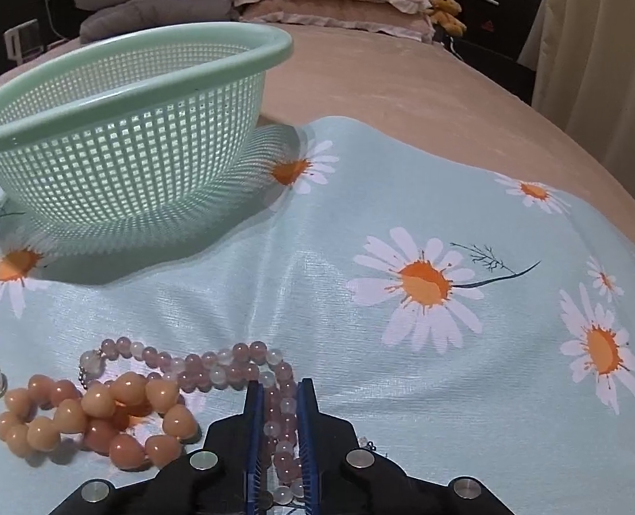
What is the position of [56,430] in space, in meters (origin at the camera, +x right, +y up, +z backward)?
(-0.082, -0.053, -0.079)

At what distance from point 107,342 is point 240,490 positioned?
0.085 meters

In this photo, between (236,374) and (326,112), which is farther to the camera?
(326,112)

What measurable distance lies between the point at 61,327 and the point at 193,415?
71 mm

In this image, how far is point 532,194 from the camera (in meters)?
0.220

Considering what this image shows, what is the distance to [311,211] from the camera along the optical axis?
0.172m

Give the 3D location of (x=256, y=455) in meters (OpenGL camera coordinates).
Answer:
(-0.014, -0.047, -0.074)

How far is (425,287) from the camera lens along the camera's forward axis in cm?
14.4

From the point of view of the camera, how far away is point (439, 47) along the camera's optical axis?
1.056 meters

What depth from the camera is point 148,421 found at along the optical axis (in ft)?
0.327

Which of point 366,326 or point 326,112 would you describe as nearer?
point 366,326

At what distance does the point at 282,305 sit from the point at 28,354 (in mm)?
109

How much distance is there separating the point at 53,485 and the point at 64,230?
13.1cm

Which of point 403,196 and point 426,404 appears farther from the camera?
point 403,196

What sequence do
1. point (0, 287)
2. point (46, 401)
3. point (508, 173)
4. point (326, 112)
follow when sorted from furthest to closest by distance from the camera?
point (326, 112) → point (508, 173) → point (0, 287) → point (46, 401)

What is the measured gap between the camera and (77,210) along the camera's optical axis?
135mm

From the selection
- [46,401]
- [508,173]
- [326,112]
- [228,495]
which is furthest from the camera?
[326,112]

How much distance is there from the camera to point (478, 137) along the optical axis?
305 mm

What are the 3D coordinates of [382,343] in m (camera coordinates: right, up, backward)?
(0.024, -0.031, -0.125)

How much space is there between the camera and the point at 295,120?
0.882 feet

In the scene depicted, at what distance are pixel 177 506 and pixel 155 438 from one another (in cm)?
4.5

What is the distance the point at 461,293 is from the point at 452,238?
36mm

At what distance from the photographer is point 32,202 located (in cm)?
12.3
